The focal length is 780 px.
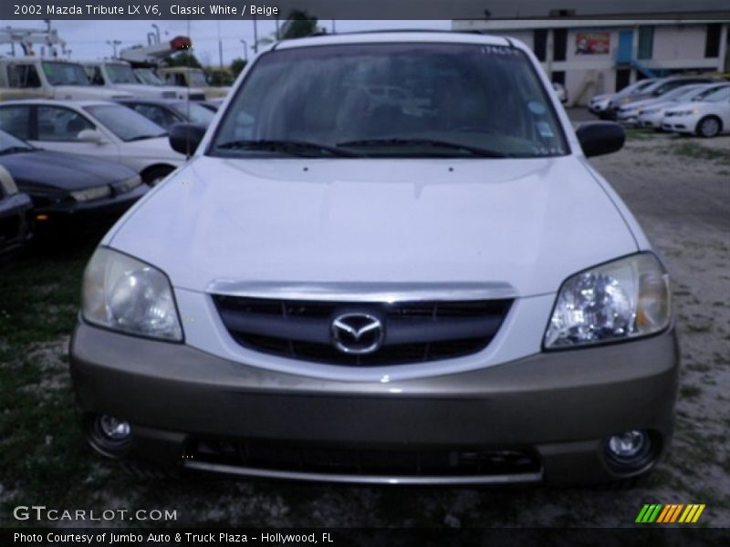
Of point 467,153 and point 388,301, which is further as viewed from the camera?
point 467,153

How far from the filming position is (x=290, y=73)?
370 cm

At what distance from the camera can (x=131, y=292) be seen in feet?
7.70

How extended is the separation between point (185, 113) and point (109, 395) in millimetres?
9916

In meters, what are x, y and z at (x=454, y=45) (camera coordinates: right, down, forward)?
(0.43, -1.09, 3.71)

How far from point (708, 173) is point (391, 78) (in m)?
9.96

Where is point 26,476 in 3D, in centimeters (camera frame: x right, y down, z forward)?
(-124, 75, 285)

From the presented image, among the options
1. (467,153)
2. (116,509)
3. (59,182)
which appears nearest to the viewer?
(116,509)

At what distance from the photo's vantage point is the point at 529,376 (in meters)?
2.07

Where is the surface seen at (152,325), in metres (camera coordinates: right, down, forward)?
(-0.62, 0.15, 2.28)

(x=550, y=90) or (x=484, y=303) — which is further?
(x=550, y=90)

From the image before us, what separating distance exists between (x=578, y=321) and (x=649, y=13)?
5271 cm

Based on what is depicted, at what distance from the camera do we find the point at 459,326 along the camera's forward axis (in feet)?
6.97

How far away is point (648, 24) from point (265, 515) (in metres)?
54.7

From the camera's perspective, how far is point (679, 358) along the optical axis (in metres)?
2.25

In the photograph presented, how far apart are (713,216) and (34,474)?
293 inches

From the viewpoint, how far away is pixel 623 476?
2209 millimetres

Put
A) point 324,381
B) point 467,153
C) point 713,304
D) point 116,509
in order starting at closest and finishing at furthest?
point 324,381
point 116,509
point 467,153
point 713,304

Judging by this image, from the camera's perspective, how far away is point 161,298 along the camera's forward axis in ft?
7.53

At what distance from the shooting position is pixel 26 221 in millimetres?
5180

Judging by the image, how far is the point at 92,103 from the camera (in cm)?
911

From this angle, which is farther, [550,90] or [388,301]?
[550,90]

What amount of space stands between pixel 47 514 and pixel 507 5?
1723 inches
